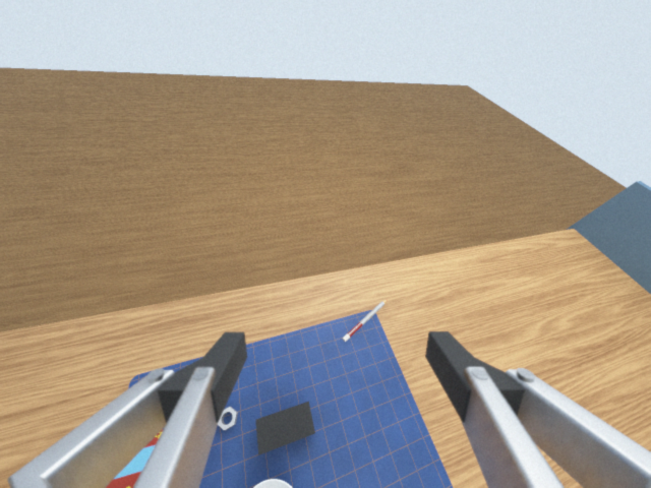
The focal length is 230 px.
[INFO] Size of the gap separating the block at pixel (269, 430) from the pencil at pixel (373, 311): 122 millimetres
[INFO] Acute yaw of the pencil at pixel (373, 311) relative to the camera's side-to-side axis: 41 degrees
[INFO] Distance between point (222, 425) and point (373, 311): 330 millimetres
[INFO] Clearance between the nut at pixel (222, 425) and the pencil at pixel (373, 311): 215 millimetres
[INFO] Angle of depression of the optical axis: 52 degrees
